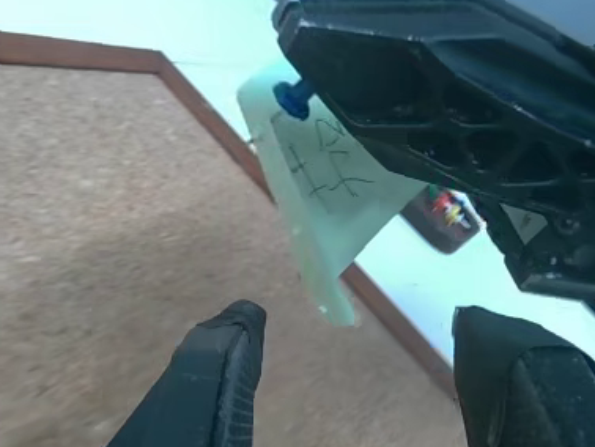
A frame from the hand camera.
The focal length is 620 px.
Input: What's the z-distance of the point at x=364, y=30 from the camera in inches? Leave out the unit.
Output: 3.4
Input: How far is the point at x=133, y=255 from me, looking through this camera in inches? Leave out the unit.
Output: 8.2
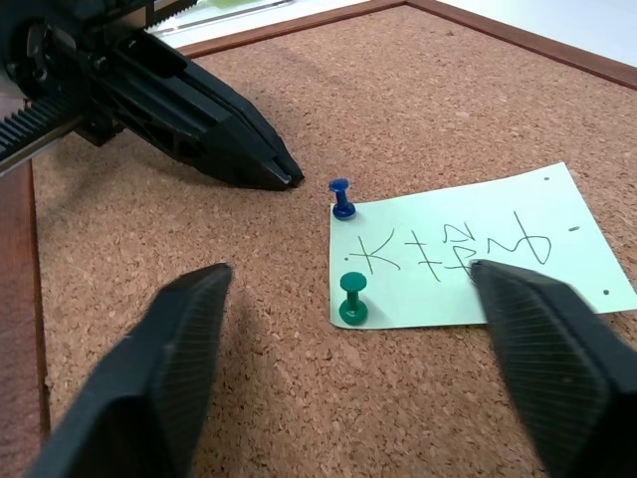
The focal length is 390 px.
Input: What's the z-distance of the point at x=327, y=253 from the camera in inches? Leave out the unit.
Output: 4.9
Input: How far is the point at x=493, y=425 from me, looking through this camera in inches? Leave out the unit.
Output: 3.4
